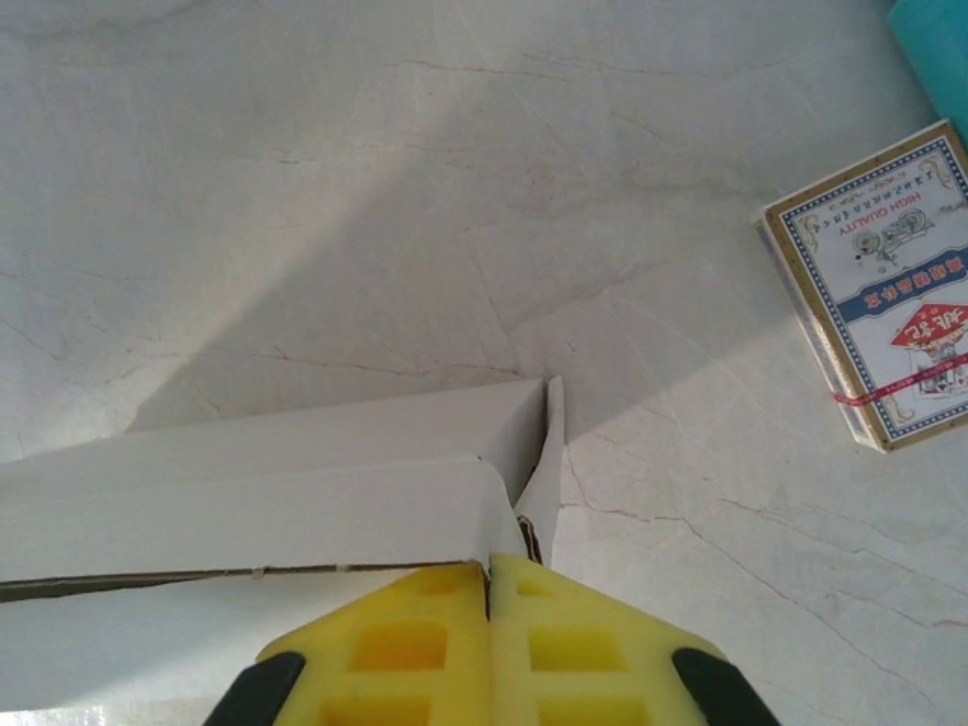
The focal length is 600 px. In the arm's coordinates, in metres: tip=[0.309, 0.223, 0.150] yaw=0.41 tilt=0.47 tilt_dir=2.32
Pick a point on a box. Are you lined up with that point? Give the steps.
Box: at (99, 643)
Where the gripper would land: (543, 449)
Offset right in the image ≈ -0.078 m
Offset up in the image ≈ -0.019 m
Image right, in the arm's axes = (cos(yaw), sin(yaw)) = (cos(0.41), sin(0.41)) = (0.917, 0.399)
Image up, in the arm's axes = (-sin(yaw), cos(yaw)) = (-0.399, 0.917)
Move = offset right × image right + offset up × image up = -0.078 × (0.917, 0.399) + (-0.019) × (-0.399, 0.917) = (-0.064, -0.049) m
New position = tip + move = (0.309, 0.223) + (-0.064, -0.049) = (0.245, 0.174) m
Distance to move = √((-0.064)² + (-0.049)²) = 0.081 m
Lined up (within 0.02 m)? 0.081 ≥ 0.02, so no
